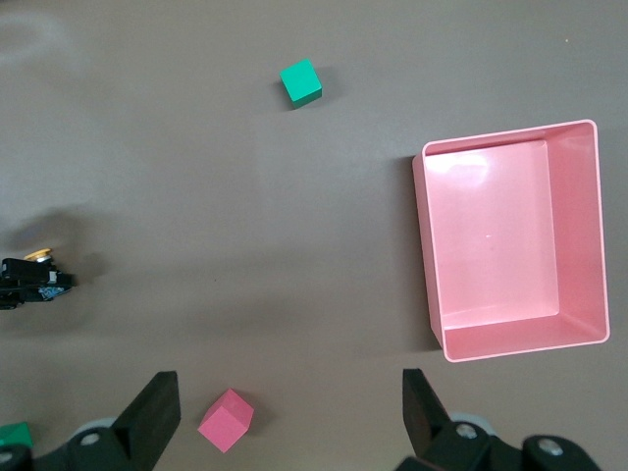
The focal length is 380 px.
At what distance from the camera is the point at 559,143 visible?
59.5 cm

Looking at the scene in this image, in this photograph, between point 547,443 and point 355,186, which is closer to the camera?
point 547,443

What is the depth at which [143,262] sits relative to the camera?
646mm

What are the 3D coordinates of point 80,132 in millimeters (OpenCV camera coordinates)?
(-391, -173, 625)

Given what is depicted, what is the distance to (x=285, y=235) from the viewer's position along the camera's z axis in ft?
2.091

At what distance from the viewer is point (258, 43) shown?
0.605 meters

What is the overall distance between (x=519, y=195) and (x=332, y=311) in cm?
36.6

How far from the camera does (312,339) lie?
2.153 ft

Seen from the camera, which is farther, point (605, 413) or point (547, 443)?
point (605, 413)

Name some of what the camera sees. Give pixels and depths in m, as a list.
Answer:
- button (38, 254): 0.628 m

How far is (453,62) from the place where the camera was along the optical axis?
60.2 centimetres

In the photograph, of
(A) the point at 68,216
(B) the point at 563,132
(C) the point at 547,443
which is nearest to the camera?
(C) the point at 547,443

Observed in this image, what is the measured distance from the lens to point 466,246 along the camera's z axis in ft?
2.078

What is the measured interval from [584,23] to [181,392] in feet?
2.970

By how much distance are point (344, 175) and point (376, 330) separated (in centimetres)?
26.9

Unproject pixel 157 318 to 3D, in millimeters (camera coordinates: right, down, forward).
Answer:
(-276, 141, 656)

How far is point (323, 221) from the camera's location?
63.4 cm

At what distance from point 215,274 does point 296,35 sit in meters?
0.412
